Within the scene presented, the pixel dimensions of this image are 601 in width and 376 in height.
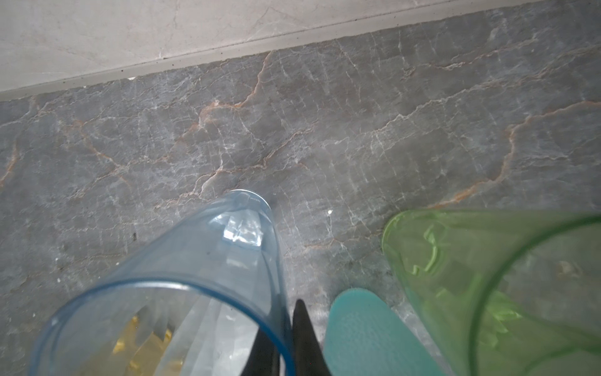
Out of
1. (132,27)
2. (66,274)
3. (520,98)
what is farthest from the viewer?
(66,274)

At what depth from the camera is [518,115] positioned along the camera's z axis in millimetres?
186

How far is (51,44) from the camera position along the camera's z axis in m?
0.221

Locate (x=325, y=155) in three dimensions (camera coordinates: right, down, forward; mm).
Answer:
(37, -30, 211)

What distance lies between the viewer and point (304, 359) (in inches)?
2.41

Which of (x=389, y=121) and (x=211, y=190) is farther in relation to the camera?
(x=211, y=190)

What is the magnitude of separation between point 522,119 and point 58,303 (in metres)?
0.531

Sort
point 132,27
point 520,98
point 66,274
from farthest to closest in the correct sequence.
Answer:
point 66,274 → point 132,27 → point 520,98

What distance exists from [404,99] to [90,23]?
1.000ft

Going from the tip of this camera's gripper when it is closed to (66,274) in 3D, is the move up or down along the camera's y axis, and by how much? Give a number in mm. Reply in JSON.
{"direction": "down", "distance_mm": 48}

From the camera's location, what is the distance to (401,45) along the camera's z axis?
0.200m

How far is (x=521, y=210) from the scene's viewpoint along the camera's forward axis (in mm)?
186

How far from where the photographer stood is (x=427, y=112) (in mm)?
197

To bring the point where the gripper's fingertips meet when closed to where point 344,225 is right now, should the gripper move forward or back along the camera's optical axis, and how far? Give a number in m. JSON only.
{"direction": "forward", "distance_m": 0.114}

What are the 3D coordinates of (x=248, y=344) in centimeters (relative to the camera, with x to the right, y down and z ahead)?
(-1.8, 6.8, 9.8)

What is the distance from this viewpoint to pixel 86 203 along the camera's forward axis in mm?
253

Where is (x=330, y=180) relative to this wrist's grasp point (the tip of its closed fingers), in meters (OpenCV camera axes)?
(0.043, -0.057, 0.116)

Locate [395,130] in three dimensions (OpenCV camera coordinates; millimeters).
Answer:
(102, -52, 201)

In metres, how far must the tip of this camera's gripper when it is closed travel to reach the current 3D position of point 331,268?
0.126

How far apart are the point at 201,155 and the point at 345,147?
0.499ft

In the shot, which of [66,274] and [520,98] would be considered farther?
[66,274]

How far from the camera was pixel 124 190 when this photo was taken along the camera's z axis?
24.5cm

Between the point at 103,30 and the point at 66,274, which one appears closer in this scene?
the point at 103,30

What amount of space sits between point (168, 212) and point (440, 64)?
1.011 feet

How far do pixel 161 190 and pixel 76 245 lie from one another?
5.19 inches

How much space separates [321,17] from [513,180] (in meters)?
0.227

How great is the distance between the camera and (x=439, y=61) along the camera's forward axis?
19.5 centimetres
